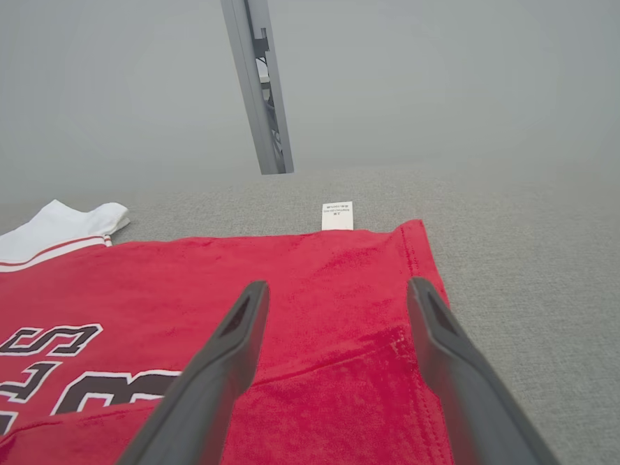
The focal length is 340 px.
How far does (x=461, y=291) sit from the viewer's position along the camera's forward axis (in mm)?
212

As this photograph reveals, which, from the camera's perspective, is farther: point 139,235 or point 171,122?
point 171,122

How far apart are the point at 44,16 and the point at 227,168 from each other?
0.38 metres

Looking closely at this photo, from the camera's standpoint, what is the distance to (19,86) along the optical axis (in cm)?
66.4

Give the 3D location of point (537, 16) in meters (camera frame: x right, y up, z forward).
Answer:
(0.362, 0.345, 0.537)

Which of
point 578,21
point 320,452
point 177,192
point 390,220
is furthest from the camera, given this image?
point 578,21

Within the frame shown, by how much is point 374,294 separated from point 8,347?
23.0 centimetres

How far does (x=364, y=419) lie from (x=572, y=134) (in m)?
0.72

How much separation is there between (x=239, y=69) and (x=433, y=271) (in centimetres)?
55.0

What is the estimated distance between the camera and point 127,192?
0.42 m

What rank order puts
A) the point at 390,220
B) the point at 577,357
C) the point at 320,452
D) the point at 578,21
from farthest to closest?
the point at 578,21 → the point at 390,220 → the point at 577,357 → the point at 320,452

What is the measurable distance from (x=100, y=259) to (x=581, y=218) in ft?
1.26

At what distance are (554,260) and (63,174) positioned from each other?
2.876 feet

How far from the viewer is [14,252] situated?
0.30 meters

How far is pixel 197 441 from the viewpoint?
0.194 feet

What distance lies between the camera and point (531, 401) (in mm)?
151

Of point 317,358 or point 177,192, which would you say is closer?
point 317,358

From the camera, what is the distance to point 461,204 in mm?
305

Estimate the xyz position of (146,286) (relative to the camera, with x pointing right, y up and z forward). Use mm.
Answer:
(-114, -38, 245)

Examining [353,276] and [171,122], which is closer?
[353,276]

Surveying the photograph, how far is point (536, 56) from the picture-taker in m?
0.57

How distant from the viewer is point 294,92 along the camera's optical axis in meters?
0.64

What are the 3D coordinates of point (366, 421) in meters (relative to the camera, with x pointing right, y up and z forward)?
(0.025, -0.085, 0.147)
